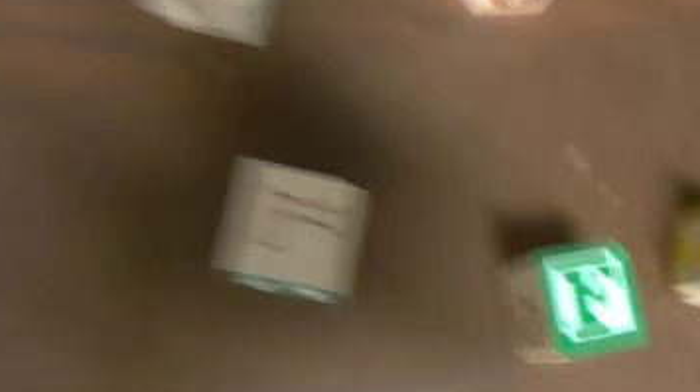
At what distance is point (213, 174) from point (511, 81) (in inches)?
4.14

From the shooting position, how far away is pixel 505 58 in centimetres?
22.5

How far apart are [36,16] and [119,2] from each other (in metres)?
0.023

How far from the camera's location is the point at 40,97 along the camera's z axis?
0.200 metres

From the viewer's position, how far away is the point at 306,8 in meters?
0.218

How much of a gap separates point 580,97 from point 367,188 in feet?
0.284

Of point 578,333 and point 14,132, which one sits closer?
point 578,333

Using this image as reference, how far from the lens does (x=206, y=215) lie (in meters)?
0.198

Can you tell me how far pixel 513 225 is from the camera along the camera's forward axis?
0.210 metres

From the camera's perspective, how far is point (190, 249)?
7.69 inches

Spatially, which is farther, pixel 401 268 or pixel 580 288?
pixel 401 268

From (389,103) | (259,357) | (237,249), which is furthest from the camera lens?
(389,103)

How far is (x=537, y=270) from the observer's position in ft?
0.606

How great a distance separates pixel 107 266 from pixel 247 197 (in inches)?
2.00

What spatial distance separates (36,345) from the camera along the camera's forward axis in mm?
184

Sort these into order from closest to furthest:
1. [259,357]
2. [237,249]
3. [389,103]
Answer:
[237,249] → [259,357] → [389,103]

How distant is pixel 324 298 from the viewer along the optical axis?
0.637 feet

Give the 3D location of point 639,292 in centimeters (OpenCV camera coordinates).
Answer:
(10.2, 3.4, 21.1)

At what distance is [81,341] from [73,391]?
1.3 cm

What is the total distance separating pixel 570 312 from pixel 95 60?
0.158 meters

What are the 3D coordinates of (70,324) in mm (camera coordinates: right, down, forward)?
(-75, 36, 187)

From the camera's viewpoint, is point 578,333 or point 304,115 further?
point 304,115

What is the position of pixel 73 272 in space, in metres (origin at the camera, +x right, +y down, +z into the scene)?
(-0.075, 0.022, 0.190)
